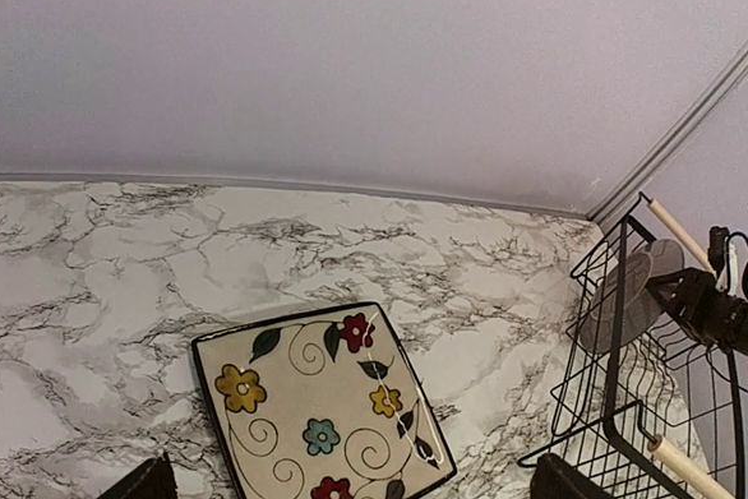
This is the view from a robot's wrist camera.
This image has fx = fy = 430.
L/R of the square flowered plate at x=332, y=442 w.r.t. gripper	Left
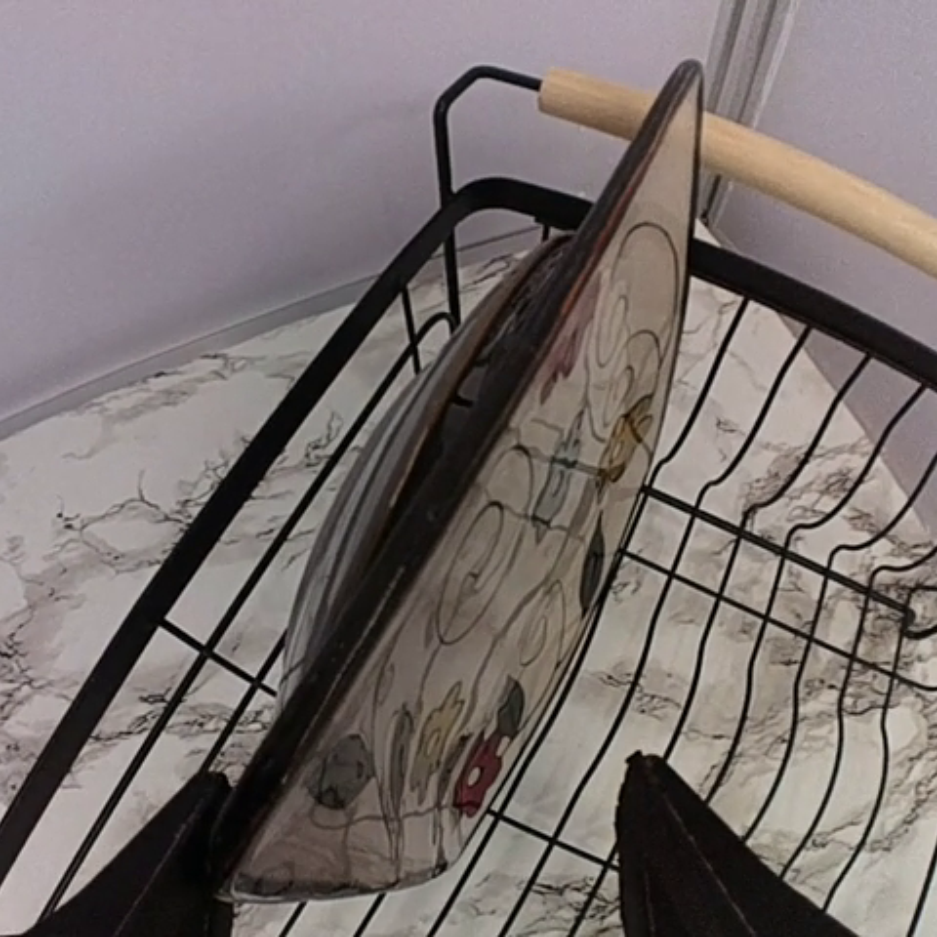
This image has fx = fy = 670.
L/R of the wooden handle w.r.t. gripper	Right
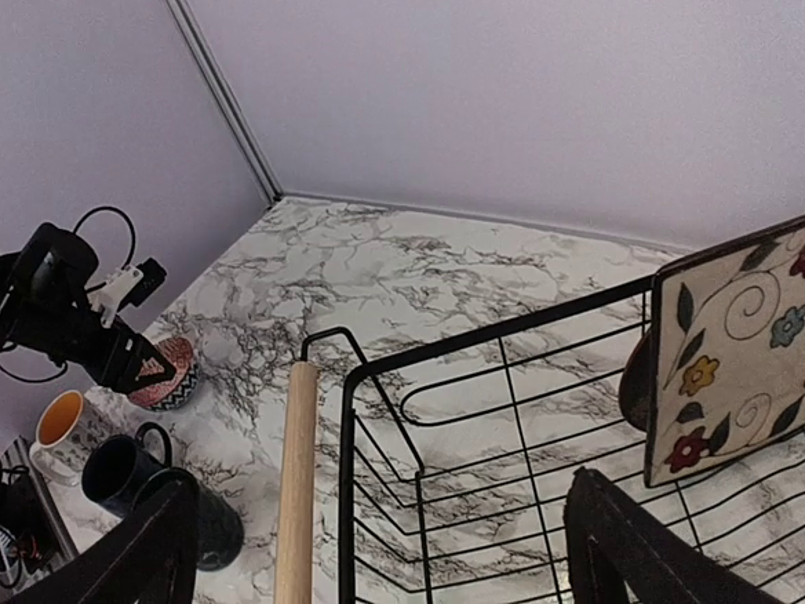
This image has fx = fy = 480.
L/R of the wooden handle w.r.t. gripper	Left
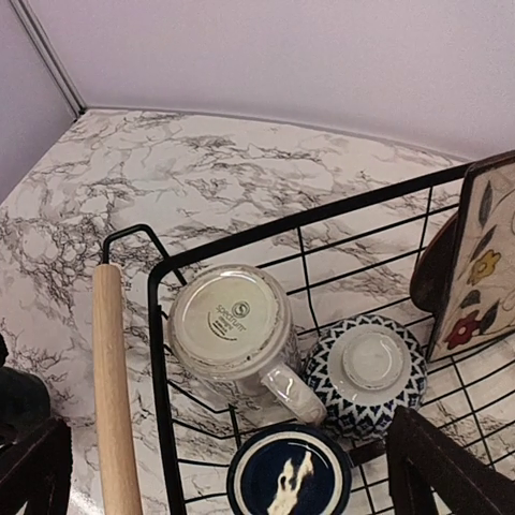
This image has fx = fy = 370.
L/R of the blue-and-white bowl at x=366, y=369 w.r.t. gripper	Right
